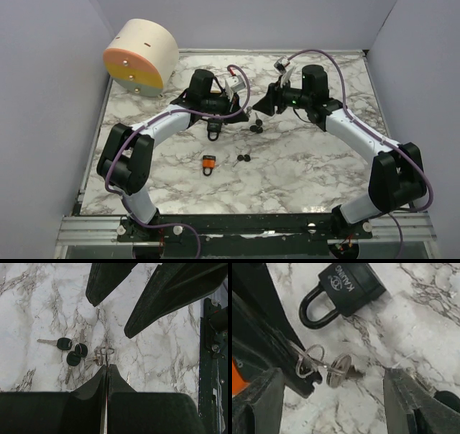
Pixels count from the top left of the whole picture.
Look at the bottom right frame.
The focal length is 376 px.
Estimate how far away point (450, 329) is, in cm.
32.7
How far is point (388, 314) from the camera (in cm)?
35.5
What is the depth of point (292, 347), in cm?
18.9
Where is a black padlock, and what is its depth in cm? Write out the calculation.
Position in the image: (345, 286)
Endpoints: (301, 320), (369, 267)
Size in the image = sqrt((369 - 301)^2 + (320 - 267)^2) = 86 px
True size: about 8.8 cm
Depth = focal length * true size / size in the image = 376 * 8.8 / 86 = 38.5 cm
